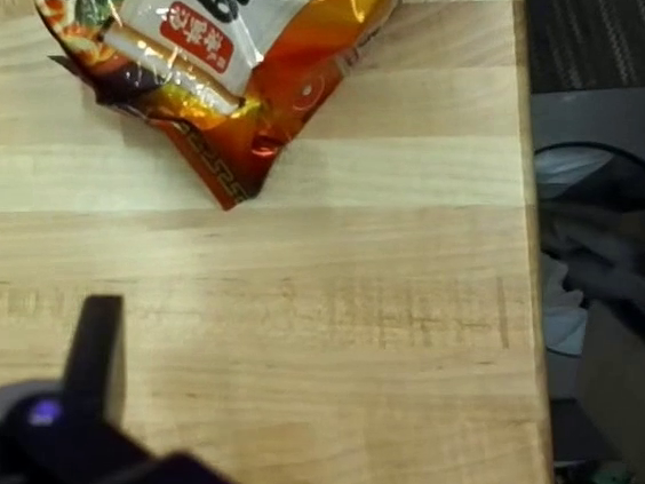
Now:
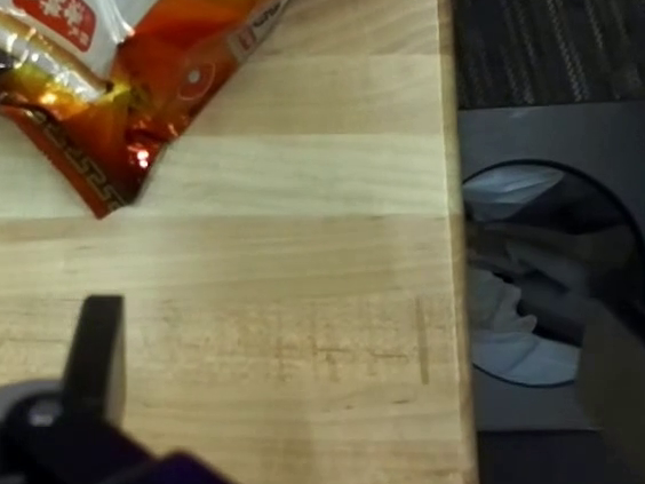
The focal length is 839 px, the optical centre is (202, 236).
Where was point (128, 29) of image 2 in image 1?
[259, 55]
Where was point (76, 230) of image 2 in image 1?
[206, 220]
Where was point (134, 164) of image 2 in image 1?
[258, 165]
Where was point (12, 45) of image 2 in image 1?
[159, 68]
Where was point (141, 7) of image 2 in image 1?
[270, 36]
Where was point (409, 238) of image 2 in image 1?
[491, 225]
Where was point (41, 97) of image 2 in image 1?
[184, 111]
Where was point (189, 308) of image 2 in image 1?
[303, 285]
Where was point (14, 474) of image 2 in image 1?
on the gripper
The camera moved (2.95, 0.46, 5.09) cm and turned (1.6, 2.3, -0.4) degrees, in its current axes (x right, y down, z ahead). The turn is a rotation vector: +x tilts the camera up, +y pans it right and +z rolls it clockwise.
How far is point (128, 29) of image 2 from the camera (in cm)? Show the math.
In image 1: (259, 55)
Lens distortion: small
Corrected for the turn = (259, 55) rotated by (-1.6, -2.3, 0.4) degrees = (226, 80)
Disparity in x = 226 − 128 = 98 px
Pixels from centre = 226 − 202 = 24 px
Depth = (focal length × move right − pixels from centre × move ahead) ÷ disparity = (839 × 2.95 − 24 × 5.09) ÷ 98 = (2475.05 − 122.16) ÷ 98 = 2352.89 ÷ 98 = 24.0 cm
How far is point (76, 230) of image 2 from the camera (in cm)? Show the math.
In image 1: (206, 220)
Lens distortion: small
Corrected for the turn = (206, 220) rotated by (-1.6, -2.3, 0.4) degrees = (172, 243)
Disparity in x = 172 − 76 = 96 px
Pixels from centre = 172 − 202 = -30 px
Depth = (focal length × move right − pixels from centre × move ahead) ÷ disparity = (839 × 2.95 − (-30) × 5.09) ÷ 96 = (2475.05 − (-152.7)) ÷ 96 = 2627.75 ÷ 96 = 27.4 cm
